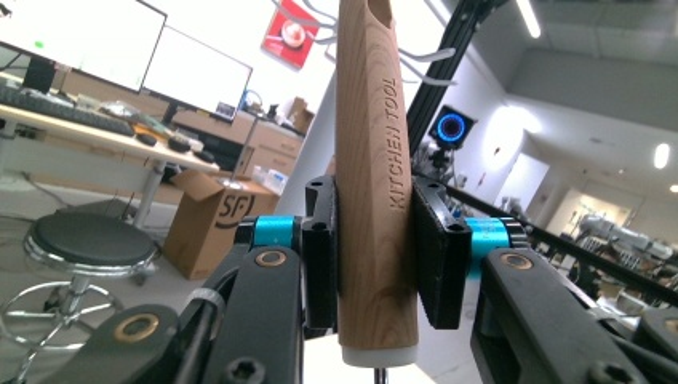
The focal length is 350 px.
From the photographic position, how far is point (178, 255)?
72.48 inches

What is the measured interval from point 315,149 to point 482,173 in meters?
6.381

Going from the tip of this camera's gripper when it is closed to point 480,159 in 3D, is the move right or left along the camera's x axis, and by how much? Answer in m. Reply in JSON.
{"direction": "right", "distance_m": 2.440}

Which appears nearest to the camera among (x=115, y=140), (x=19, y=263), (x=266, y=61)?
(x=115, y=140)

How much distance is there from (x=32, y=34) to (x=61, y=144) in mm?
511

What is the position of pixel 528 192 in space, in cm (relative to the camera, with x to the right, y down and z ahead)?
(310.8, 1.3, 567.8)

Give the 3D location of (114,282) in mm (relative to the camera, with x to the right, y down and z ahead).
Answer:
(-985, 396, 1508)

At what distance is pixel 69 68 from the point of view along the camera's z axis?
4.340 ft

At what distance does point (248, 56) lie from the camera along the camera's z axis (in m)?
2.937

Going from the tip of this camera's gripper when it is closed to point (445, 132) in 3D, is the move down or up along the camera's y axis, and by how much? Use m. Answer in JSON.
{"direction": "up", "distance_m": 0.226}

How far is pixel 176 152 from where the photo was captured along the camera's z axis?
1492 mm

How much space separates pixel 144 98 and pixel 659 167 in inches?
254.34

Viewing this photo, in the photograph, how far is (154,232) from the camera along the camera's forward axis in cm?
211.4

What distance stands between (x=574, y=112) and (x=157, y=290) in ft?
20.299

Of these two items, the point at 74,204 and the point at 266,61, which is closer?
the point at 74,204

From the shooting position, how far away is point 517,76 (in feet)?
18.739

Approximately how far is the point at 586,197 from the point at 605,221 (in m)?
3.379

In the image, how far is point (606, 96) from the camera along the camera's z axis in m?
5.017

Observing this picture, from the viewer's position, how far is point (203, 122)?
243.9cm

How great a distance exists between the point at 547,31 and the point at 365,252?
626.8 cm

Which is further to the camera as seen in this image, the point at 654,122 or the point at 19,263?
the point at 654,122

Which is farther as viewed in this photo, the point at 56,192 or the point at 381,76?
the point at 56,192

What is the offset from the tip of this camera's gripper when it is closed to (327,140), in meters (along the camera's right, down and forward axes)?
(-0.017, -0.038, 0.089)

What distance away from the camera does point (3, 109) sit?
3.502 feet

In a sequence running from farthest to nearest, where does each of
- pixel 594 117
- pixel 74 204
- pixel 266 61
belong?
pixel 594 117 → pixel 266 61 → pixel 74 204

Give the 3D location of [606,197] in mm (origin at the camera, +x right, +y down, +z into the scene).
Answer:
(4077, 85, 5245)

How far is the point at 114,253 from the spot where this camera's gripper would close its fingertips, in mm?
1099
